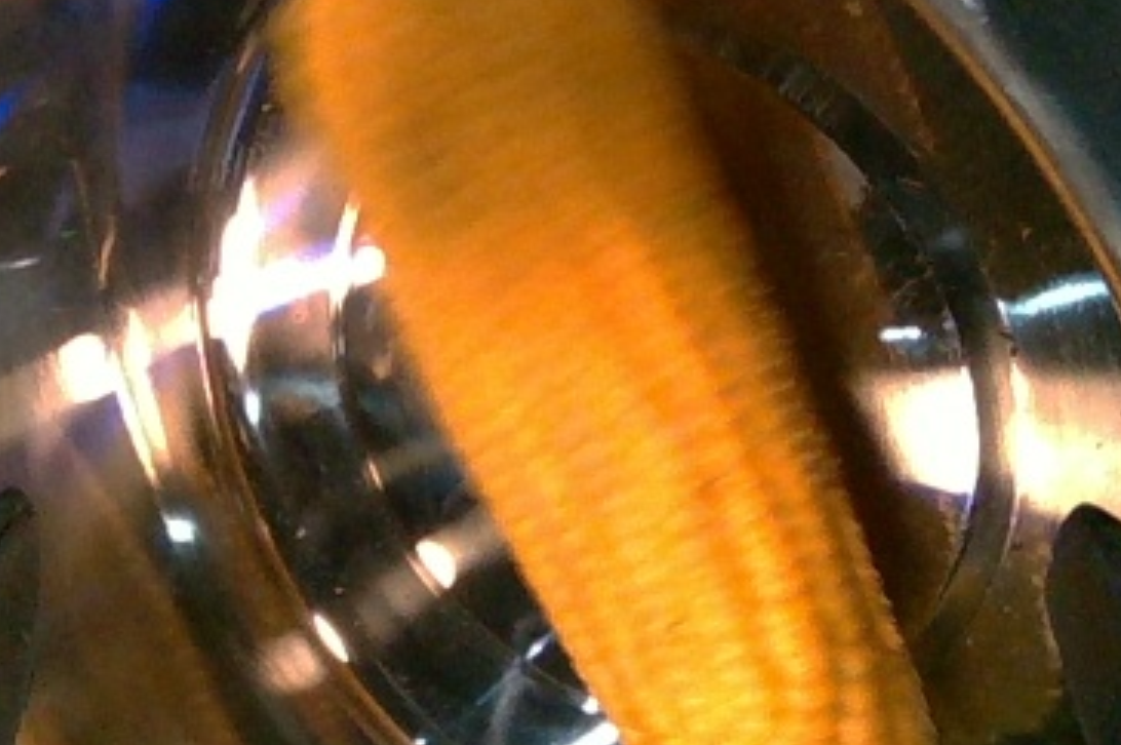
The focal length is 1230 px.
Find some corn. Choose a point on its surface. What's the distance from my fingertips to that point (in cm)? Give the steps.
Where the fingertips would meet: at (540, 542), depth ≈ 10.0 cm
Corn: at (629, 441), depth ≈ 15.5 cm
Forward = object depth − fingertip depth = 15.5 − 10.0 = 5.5 cm
Right of the fingertips ≈ 1.5 cm
Down from the fingertips ≈ 0.0 cm
Distance = √(forward² + right² + down²) = √(5.5² + 1.5² + 0.0²) = 5.7 cm
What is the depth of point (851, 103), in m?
0.17
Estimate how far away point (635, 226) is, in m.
0.16
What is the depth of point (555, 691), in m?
0.24
